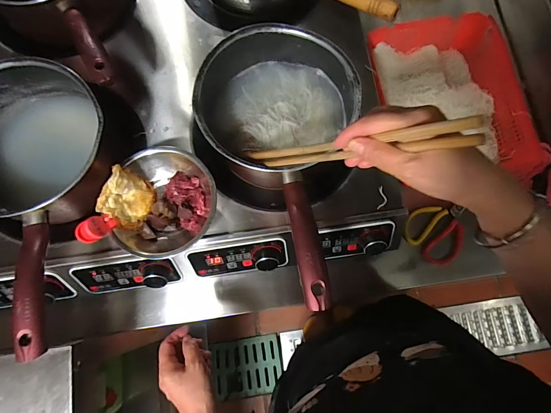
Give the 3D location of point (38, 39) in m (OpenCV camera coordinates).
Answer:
(-0.475, -0.335, 0.706)

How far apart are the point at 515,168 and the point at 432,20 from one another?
13.26 inches

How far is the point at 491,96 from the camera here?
0.660m

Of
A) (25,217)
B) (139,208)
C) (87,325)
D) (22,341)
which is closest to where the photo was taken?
(22,341)

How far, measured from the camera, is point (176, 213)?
0.536 metres

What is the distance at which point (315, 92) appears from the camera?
57.0 cm

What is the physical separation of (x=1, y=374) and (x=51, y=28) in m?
0.666

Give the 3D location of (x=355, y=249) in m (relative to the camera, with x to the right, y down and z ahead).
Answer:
(0.140, 0.075, 0.585)

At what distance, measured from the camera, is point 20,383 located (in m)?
0.495

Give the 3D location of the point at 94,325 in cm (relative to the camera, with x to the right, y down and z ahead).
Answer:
(-48.8, 32.2, 94.5)

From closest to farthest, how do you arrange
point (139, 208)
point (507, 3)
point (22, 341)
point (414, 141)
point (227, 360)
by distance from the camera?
point (414, 141), point (22, 341), point (139, 208), point (507, 3), point (227, 360)

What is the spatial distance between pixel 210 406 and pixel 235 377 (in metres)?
0.919

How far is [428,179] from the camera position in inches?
10.33

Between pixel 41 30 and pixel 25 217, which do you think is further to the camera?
pixel 41 30

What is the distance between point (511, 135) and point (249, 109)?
0.498 m

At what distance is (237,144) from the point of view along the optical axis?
0.542m

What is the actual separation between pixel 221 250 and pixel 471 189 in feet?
1.299

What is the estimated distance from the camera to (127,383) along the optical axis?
836 mm

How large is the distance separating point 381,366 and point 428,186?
0.170m

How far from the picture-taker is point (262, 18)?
0.634 m

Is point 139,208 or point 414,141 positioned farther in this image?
point 139,208

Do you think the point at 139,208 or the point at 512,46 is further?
the point at 512,46

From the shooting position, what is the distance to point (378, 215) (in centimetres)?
54.2
